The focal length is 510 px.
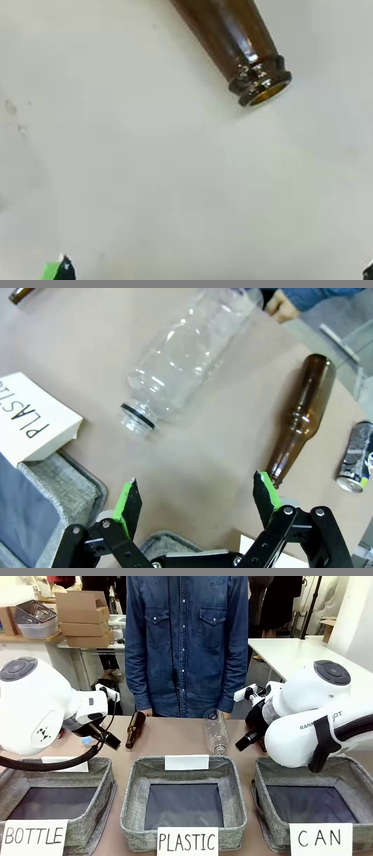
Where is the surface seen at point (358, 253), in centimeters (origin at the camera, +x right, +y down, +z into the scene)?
(8.1, 5.3, 22.6)

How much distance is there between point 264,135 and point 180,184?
0.047 meters

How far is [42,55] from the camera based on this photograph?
0.259 meters

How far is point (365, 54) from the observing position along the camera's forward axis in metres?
0.239

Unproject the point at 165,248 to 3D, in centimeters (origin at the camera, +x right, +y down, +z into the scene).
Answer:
(-1.0, 5.1, 23.7)

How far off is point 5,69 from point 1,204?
0.072 meters

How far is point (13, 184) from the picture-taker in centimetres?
25.0

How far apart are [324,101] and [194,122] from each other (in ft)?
0.208

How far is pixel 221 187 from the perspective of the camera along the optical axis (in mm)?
238

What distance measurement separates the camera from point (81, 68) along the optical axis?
0.255 meters

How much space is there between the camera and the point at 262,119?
9.47 inches

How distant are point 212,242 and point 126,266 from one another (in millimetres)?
43

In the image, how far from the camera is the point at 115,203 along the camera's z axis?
9.56 inches

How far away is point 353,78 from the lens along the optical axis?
9.37 inches

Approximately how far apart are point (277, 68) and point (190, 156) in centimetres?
6.0

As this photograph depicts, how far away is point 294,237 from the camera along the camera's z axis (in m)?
0.231

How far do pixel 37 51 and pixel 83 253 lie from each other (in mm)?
108

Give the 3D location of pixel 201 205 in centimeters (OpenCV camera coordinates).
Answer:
(0.7, 3.1, 23.8)
